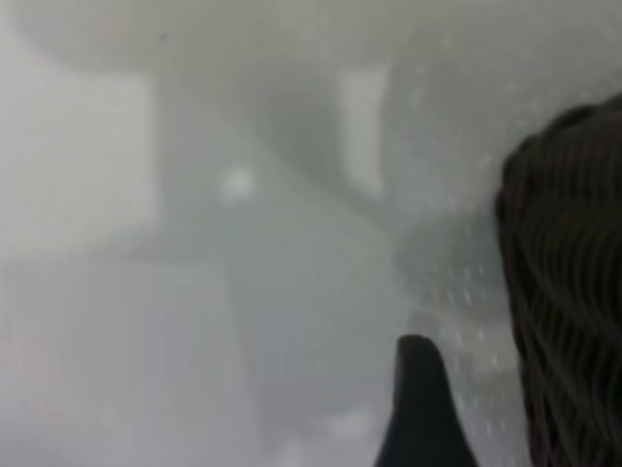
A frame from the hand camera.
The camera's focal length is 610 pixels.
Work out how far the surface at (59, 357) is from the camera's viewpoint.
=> Roughly 19.8 cm.
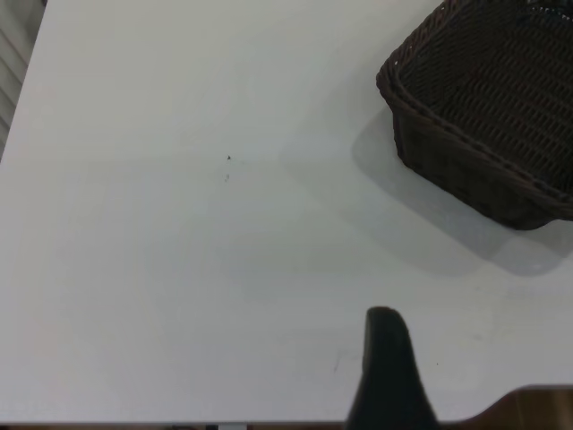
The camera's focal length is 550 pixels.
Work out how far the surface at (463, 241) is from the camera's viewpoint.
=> Roughly 49.6 cm.
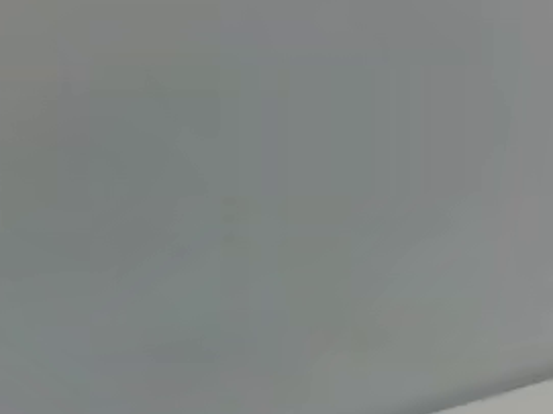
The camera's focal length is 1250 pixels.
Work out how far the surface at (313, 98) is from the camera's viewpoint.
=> Roughly 88.8 cm.
